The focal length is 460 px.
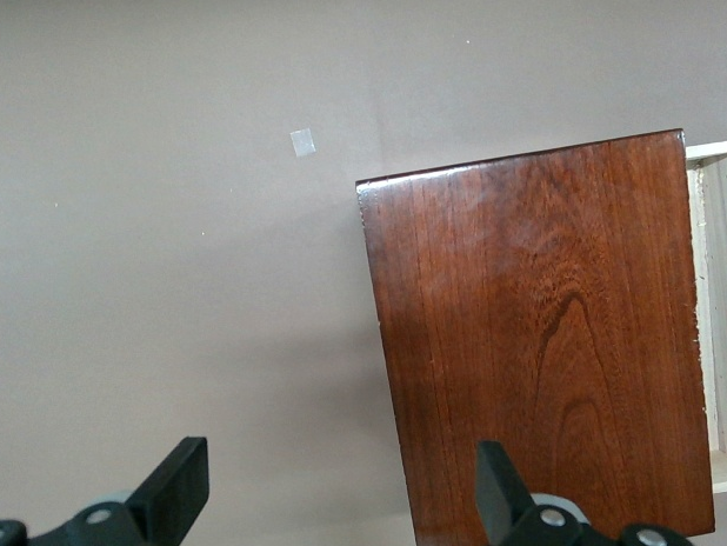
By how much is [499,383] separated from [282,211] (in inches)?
13.01

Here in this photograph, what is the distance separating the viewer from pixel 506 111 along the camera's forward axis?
0.544m

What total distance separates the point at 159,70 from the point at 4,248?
296 millimetres

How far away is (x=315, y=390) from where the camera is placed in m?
0.586

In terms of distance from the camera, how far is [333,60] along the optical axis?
541 millimetres

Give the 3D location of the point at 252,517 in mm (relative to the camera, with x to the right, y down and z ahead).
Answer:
(-149, 328, 607)

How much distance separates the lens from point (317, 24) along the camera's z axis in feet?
1.760

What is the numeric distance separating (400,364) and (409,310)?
44mm

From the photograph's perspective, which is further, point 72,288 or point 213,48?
point 72,288

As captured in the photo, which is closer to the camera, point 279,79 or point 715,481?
point 715,481

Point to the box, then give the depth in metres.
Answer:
(545, 345), 0.361 metres

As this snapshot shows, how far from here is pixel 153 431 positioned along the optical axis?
59.6cm

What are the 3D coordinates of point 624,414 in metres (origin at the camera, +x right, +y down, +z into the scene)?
(0.214, 0.117, 0.366)

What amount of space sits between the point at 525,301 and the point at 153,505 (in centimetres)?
30.5

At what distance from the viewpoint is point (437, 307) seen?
358 mm

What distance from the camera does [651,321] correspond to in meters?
0.358

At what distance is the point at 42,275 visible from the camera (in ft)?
1.887

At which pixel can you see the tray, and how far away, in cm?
[724,310], 42.6 cm

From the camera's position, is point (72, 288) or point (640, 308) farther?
point (72, 288)
